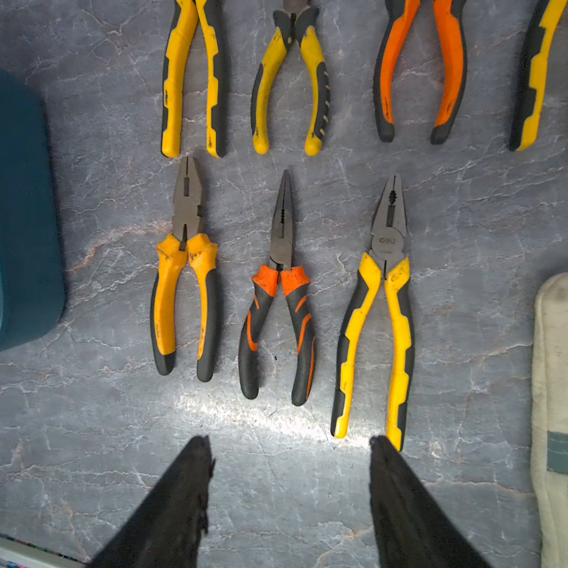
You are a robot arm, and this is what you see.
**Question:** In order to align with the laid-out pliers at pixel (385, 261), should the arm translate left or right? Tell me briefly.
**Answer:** Right, judging by the image.

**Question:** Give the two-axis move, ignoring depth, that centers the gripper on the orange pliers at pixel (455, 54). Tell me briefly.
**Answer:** Approximately 10.6 centimeters right and 11.5 centimeters up.

